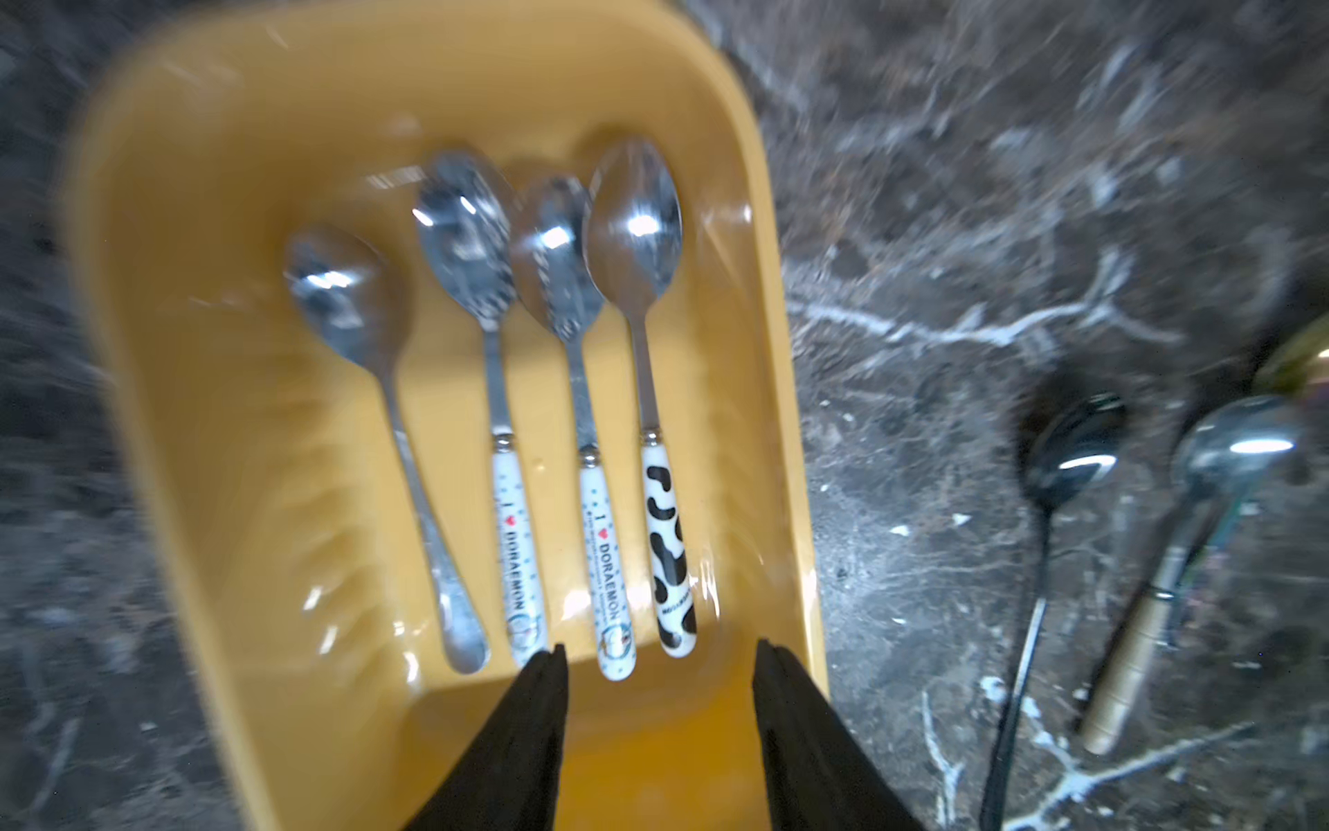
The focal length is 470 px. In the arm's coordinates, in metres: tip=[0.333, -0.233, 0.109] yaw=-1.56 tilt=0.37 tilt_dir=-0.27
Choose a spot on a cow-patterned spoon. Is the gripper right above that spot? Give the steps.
Cow-patterned spoon: at (669, 546)
Spot straight below the gripper: (628, 508)
Error right in the image ≈ 0.015 m
Error up in the image ≈ -0.012 m
Image right, in the arm's axes = (cos(yaw), sin(yaw)) = (cos(-1.56), sin(-1.56)) = (0.011, -1.000)
Image up, in the arm's axes = (-sin(yaw), cos(yaw)) = (1.000, 0.011)
Move = error right × image right + error up × image up = 0.015 × (0.011, -1.000) + (-0.012) × (1.000, 0.011) = (-0.012, -0.015) m
Goal = tip + move = (0.333, -0.233) + (-0.012, -0.015) = (0.321, -0.248) m
Length of the move = √((-0.012)² + (-0.015)²) = 0.019 m
Lined up (within 0.02 m)? 0.019 < 0.02, so yes
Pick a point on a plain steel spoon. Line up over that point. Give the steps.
Plain steel spoon: at (412, 467)
Spot straight below the gripper: (628, 508)
Error right in the image ≈ -0.083 m
Error up in the image ≈ 0.019 m
Image right, in the arm's axes = (cos(yaw), sin(yaw)) = (cos(-1.56), sin(-1.56)) = (0.011, -1.000)
Image up, in the arm's axes = (-sin(yaw), cos(yaw)) = (1.000, 0.011)
Move = error right × image right + error up × image up = -0.083 × (0.011, -1.000) + 0.019 × (1.000, 0.011) = (0.018, 0.083) m
Goal = tip + move = (0.333, -0.233) + (0.018, 0.083) = (0.351, -0.150) m
Length of the move = √(0.018² + 0.083²) = 0.085 m
Lined up before moving (within 0.02 m)? 0.085 ≥ 0.02, so no
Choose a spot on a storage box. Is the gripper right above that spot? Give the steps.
Storage box: at (252, 431)
Spot straight below the gripper: (628, 508)
Error right in the image ≈ -0.117 m
Error up in the image ≈ 0.037 m
Image right, in the arm's axes = (cos(yaw), sin(yaw)) = (cos(-1.56), sin(-1.56)) = (0.011, -1.000)
Image up, in the arm's axes = (-sin(yaw), cos(yaw)) = (1.000, 0.011)
Move = error right × image right + error up × image up = -0.117 × (0.011, -1.000) + 0.037 × (1.000, 0.011) = (0.036, 0.117) m
Goal = tip + move = (0.333, -0.233) + (0.036, 0.117) = (0.369, -0.116) m
Length of the move = √(0.036² + 0.117²) = 0.122 m
Lined up (within 0.02 m)? 0.122 ≥ 0.02, so no
